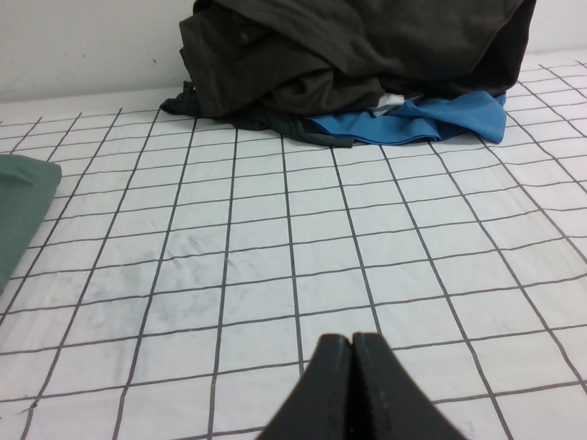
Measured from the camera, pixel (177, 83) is 78.3 cm away.
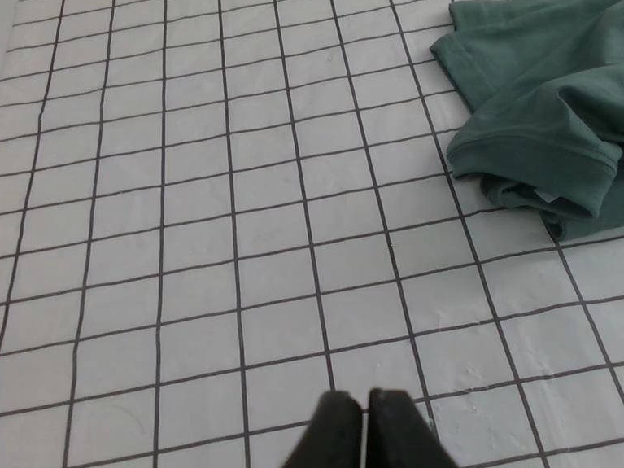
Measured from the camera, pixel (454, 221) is 45.1 cm away.
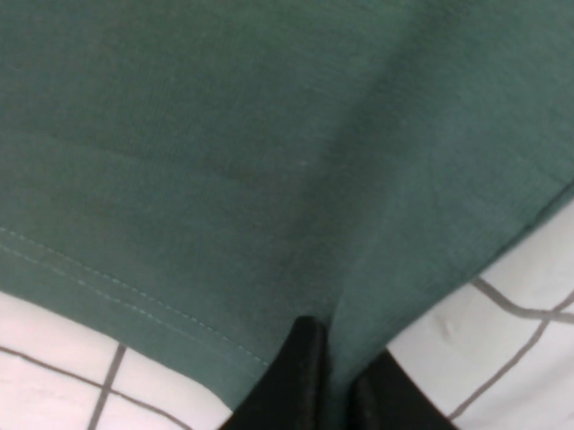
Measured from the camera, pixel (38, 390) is 15.9 cm away.
